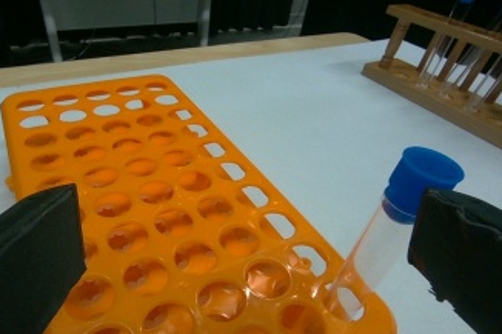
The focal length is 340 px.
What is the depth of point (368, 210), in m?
0.25
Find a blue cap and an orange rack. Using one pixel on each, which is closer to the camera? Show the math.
Blue cap: pixel (425, 170), depth ≈ 9.1 cm
Orange rack: pixel (196, 296), depth ≈ 13.1 cm
Comparison: 9.1 < 13.1
Answer: blue cap
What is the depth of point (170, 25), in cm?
212.1
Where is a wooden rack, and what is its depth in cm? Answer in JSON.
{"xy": [498, 123], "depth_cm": 34.8}
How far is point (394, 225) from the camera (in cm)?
10.2
